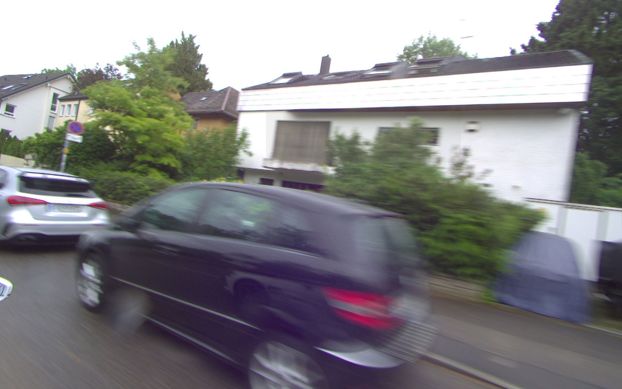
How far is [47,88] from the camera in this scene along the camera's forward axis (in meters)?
38.5

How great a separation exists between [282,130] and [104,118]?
7.47 m

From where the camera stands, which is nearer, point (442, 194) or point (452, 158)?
point (442, 194)

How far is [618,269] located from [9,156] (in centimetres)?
4432

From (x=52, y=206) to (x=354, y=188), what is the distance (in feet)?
18.9

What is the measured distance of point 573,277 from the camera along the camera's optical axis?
5.45m

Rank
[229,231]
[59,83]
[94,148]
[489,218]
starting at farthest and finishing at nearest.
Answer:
1. [59,83]
2. [94,148]
3. [489,218]
4. [229,231]

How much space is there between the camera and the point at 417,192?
6.51 meters

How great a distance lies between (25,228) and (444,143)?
38.7ft

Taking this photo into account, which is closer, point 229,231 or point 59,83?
point 229,231

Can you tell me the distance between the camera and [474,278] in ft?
19.5

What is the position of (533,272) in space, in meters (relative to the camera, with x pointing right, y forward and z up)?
(3.97, 5.75, -1.19)

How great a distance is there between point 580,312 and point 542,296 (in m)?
0.53

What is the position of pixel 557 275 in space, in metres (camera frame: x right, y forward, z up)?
(4.29, 5.59, -1.22)

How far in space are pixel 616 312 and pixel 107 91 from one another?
63.6ft

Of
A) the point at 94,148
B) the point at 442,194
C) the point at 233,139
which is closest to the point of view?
the point at 442,194

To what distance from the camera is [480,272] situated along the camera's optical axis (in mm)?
5840

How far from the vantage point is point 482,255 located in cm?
573

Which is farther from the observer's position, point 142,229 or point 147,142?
point 147,142

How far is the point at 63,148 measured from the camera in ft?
48.4

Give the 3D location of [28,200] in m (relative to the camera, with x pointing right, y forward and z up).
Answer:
(-4.76, 5.37, 0.04)

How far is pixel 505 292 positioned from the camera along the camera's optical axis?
5.89 meters

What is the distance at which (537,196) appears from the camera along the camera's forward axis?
10130 mm
